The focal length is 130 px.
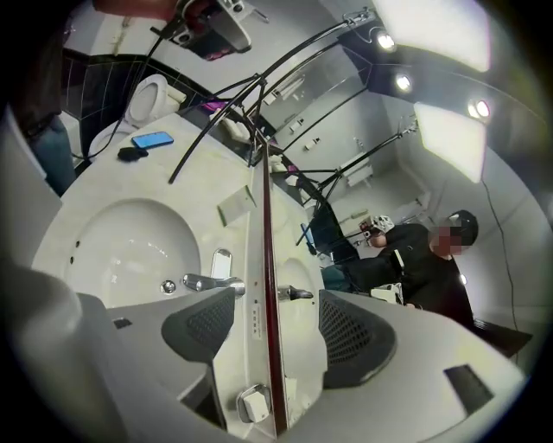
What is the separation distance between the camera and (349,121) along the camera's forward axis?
3.299 ft

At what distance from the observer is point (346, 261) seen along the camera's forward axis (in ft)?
7.228

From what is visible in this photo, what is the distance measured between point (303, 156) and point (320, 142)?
0.228 m

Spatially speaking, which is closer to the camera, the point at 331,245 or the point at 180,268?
the point at 180,268

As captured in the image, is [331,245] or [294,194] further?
[331,245]

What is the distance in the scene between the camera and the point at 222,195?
52.1 centimetres

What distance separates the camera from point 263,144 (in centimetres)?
93.1

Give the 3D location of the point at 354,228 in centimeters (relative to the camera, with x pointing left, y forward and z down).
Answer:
(-102.7, 160.1, 5.3)

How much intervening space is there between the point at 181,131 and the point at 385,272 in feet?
4.410

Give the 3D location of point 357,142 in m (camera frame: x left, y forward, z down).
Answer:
(-0.877, 1.171, -0.914)

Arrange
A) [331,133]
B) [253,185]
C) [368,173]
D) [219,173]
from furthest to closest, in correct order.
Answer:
1. [368,173]
2. [331,133]
3. [253,185]
4. [219,173]

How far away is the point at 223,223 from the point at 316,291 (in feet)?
2.177

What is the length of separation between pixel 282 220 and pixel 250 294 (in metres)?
0.510

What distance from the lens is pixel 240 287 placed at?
28.2 centimetres

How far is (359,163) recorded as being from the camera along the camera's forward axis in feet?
4.427

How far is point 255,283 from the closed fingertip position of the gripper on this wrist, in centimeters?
30.8

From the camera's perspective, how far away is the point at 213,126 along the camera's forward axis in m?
0.719

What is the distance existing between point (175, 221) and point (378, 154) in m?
1.995

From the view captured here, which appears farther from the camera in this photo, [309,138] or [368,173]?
[368,173]

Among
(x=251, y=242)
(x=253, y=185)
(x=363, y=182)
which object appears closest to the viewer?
(x=251, y=242)

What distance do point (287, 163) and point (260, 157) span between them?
2.110 feet

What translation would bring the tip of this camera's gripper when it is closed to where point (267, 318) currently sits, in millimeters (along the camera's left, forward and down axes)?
(20, 183, 186)

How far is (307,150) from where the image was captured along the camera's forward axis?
4.140 ft

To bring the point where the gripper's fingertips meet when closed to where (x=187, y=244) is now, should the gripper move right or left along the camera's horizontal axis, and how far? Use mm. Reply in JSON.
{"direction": "left", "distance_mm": 269}

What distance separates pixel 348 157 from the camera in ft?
4.331

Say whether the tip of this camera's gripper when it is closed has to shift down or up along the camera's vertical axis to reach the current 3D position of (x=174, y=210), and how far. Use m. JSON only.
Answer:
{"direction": "up", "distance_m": 0.097}

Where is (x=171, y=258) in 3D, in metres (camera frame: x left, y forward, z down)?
(0.322, 0.324, 0.101)
